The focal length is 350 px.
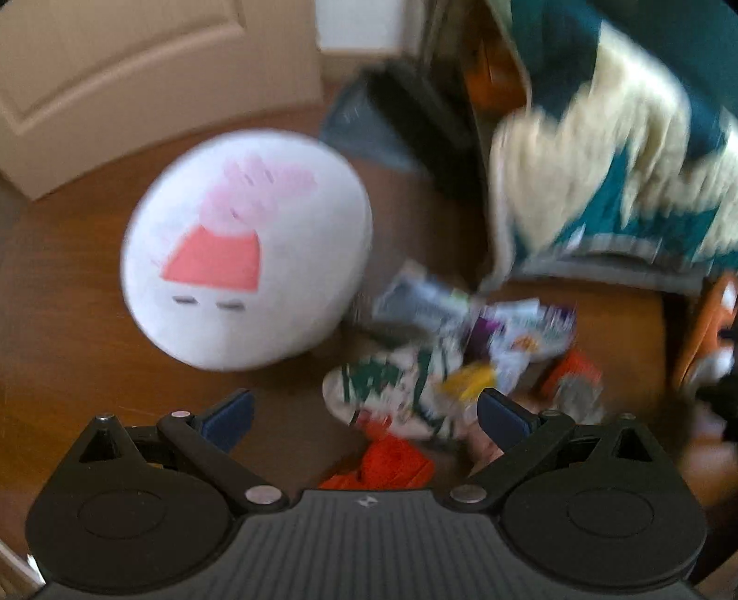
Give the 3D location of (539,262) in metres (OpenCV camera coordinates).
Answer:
(0.208, -0.046, 0.391)

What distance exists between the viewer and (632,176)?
0.205 metres

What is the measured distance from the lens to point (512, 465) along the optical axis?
69mm

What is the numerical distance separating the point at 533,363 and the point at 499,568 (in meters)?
0.479

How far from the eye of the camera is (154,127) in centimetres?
54.4

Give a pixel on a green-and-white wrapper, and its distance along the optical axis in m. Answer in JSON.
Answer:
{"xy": [389, 389], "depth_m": 0.405}

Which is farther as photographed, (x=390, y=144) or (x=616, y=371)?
(x=390, y=144)

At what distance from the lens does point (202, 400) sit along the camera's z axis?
0.431m

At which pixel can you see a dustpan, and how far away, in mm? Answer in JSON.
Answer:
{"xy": [370, 119], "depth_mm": 591}

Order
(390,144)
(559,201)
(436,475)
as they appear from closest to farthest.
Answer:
(559,201)
(436,475)
(390,144)

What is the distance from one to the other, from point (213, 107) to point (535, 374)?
2.394 ft

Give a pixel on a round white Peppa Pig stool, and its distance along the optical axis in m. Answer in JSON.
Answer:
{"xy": [249, 249], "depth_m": 0.318}

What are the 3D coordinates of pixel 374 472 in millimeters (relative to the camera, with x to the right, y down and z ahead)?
(6, 193, 361)

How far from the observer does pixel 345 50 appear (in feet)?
1.936

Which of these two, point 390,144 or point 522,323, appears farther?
point 390,144

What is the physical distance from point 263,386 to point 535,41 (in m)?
0.498

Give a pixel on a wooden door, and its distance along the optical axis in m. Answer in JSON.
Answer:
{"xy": [137, 68], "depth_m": 0.405}

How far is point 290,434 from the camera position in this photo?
1.386 ft

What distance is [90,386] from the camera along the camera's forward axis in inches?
16.73

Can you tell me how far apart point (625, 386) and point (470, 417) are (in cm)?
31.8

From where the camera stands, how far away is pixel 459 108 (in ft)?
1.648
